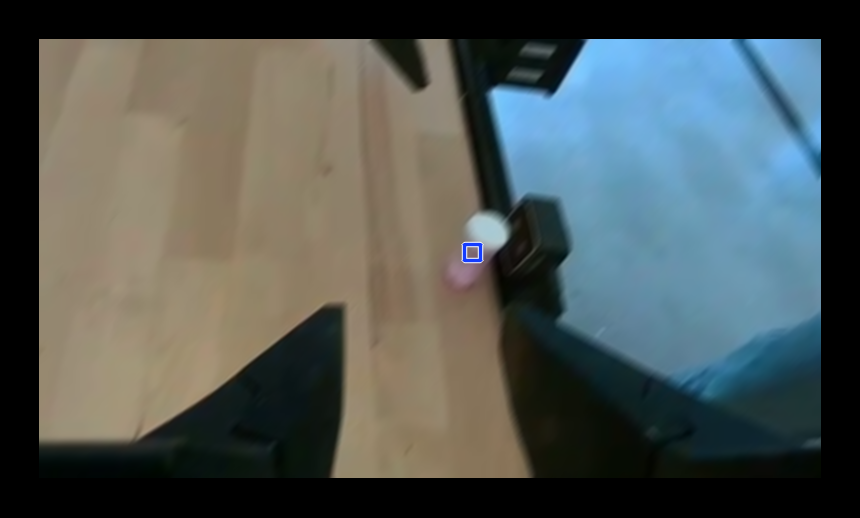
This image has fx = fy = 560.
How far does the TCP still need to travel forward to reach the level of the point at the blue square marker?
Something like 246 mm.

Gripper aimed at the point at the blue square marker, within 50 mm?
No

